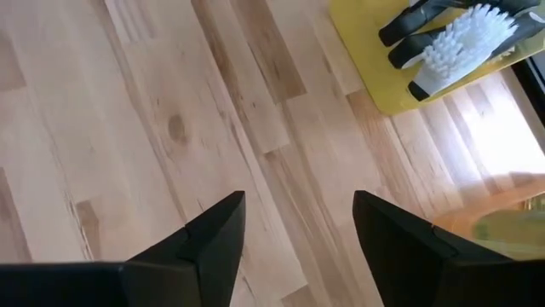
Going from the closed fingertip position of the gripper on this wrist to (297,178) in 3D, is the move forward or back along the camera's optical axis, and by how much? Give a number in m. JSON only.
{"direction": "forward", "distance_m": 0.198}

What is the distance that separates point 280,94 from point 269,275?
19.7 cm

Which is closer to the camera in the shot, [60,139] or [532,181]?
[60,139]

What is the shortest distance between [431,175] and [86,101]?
399 millimetres

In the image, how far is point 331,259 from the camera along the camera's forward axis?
297mm

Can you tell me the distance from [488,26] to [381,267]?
0.253 m

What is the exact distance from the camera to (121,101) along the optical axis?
0.283m

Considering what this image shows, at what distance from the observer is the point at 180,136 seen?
0.949ft

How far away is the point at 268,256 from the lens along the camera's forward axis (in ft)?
0.933

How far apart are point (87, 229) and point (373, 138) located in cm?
31.8

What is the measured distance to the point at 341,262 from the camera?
0.980ft

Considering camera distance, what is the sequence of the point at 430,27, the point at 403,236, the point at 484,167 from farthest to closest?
the point at 484,167, the point at 430,27, the point at 403,236

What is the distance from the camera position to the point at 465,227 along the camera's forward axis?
0.887 ft

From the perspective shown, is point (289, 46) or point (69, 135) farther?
point (289, 46)

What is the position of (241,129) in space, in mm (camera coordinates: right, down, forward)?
(-40, -27, 304)

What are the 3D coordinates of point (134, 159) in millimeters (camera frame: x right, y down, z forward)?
(-144, 5, 276)

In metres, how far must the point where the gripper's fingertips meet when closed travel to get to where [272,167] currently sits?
0.195

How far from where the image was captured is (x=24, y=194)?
25.0 centimetres

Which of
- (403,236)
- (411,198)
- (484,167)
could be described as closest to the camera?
(403,236)

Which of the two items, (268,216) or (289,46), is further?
(289,46)

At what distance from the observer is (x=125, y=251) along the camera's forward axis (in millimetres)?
258

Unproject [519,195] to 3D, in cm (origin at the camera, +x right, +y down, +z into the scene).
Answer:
(27.5, 4.8, 31.1)

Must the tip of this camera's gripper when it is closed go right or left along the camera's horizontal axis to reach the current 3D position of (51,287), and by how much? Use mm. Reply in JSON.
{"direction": "left", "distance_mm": 40}

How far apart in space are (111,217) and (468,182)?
415 millimetres

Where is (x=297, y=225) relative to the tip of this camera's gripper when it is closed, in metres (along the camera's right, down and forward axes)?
(0.011, 0.059, 0.188)

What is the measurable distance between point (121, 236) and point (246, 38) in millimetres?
251

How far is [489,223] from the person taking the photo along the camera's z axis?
0.890ft
